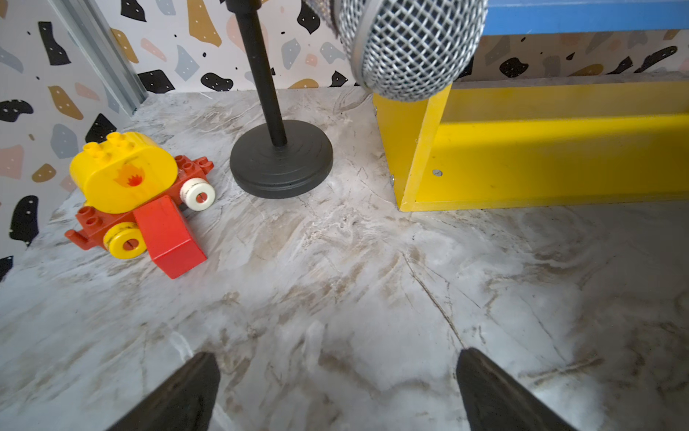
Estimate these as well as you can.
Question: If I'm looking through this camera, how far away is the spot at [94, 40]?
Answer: 32.8cm

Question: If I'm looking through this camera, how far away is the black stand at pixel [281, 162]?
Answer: 25.2cm

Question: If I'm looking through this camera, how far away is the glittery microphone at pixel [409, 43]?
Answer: 8.5cm

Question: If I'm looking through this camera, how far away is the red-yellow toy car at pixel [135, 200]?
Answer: 19.6cm

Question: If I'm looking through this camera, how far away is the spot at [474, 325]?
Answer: 17.4cm

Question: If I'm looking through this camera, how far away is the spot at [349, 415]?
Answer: 14.0cm

